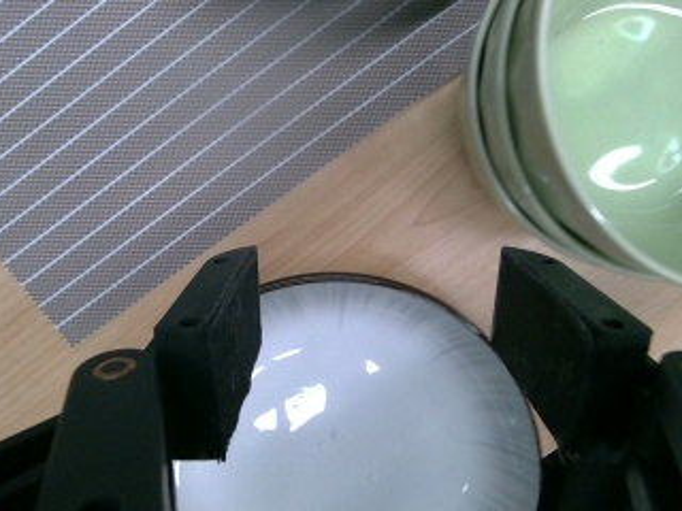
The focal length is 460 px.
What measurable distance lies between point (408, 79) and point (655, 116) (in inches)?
3.93

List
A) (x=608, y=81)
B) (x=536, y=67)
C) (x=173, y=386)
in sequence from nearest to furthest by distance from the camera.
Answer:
(x=173, y=386) < (x=536, y=67) < (x=608, y=81)

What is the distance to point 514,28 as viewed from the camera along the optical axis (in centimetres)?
12.6

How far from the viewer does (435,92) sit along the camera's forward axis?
213 mm

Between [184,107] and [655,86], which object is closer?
[655,86]

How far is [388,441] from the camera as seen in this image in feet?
0.73

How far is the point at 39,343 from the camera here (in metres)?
0.22

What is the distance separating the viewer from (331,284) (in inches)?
7.31

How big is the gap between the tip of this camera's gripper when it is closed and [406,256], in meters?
0.11

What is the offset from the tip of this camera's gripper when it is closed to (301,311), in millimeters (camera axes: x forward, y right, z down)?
(90, -26, 18)

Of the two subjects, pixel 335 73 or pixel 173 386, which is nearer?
pixel 173 386

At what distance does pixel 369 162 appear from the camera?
0.22 metres

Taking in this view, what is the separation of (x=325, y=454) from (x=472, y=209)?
13.8 centimetres

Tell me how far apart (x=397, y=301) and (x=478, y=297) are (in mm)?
56

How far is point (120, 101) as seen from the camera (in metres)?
0.21

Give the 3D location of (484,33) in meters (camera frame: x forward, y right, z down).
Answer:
(0.148, 0.046, -0.071)

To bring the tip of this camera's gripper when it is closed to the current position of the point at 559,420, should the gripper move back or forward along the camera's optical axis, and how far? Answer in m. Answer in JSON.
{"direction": "back", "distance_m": 0.034}

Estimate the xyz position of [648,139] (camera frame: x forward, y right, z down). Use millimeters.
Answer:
(181, 120, -45)

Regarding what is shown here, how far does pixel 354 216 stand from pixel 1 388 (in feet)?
0.64

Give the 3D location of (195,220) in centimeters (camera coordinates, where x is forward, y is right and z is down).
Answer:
(21.7, -6.9, -1.7)

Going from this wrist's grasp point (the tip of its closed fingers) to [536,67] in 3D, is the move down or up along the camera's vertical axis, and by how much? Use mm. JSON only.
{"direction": "up", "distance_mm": 51}

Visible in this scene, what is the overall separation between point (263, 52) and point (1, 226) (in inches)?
5.81

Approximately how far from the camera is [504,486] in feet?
0.68

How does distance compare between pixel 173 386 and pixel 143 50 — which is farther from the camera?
pixel 143 50

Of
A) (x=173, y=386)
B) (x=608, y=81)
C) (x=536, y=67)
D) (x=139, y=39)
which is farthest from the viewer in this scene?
(x=139, y=39)

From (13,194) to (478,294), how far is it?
22.6 centimetres

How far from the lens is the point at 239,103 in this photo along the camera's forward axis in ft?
0.69
